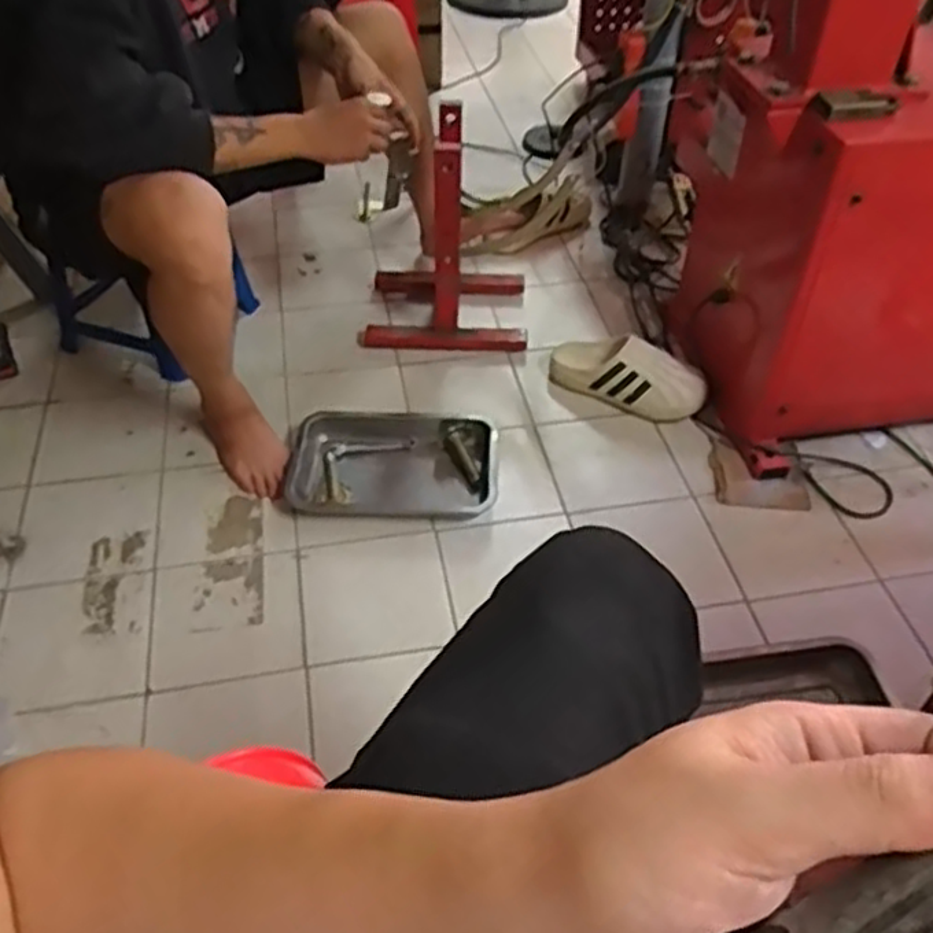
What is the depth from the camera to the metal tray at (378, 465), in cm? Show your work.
Edges: (287, 464), (496, 469)
Physical size parallel to the image plane ≈ 32.6 cm
Size in pixels = √((496 − 287)² + (469 − 464)²) = 209 px
Focal length ≈ 880 px
Depth = focal length × physical size / size in pixels = 880 × 32.6 / 209 = 137.3 cm
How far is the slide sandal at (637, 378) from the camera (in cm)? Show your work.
Edges: (555, 347), (703, 403)
Physical size parallel to the image plane ≈ 26.5 cm
Size in pixels = √((703 − 555)² + (403 − 347)²) = 158 px
Depth = focal length × physical size / size in pixels = 880 × 26.5 / 158 = 147.6 cm
